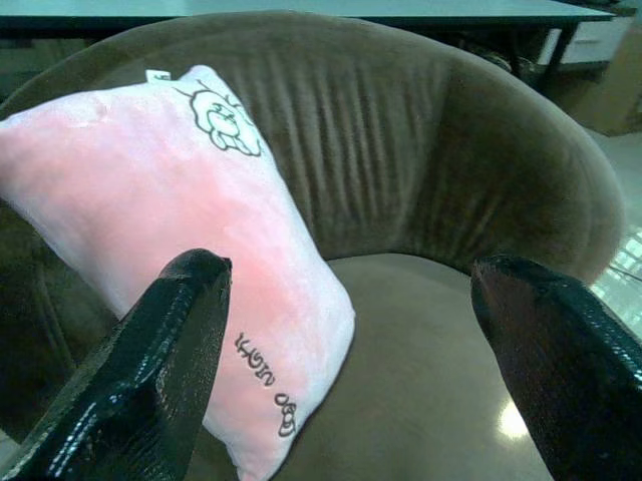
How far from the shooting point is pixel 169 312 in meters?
0.068

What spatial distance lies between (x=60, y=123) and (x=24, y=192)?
58 mm

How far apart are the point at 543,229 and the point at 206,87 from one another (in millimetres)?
518

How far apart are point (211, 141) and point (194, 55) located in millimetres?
214

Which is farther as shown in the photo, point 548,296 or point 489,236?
point 489,236

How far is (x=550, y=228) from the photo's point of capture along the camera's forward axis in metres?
0.609

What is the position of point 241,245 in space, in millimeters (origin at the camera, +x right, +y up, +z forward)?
(-77, -8, 381)

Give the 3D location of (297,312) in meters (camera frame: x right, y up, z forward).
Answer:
(-0.026, -0.078, 0.420)

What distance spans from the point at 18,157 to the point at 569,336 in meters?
0.349

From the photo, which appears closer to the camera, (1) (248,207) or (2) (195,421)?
(2) (195,421)

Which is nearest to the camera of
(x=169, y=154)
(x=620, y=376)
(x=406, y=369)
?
(x=620, y=376)

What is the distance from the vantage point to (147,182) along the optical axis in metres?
0.333

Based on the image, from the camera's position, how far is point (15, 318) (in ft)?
1.116

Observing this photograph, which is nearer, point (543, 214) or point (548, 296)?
point (548, 296)

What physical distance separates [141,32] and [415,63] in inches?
16.02

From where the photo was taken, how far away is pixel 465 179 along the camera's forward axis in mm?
654

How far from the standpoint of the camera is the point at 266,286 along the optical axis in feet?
1.295

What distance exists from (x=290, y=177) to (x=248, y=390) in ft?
1.085

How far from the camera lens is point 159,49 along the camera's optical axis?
1.700 ft

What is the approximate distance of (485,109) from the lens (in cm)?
63.5

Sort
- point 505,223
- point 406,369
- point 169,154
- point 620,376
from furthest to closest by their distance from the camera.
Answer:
point 505,223
point 406,369
point 169,154
point 620,376

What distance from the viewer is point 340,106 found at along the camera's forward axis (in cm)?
62.1

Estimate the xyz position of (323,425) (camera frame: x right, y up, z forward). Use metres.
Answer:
(0.001, -0.209, 0.447)
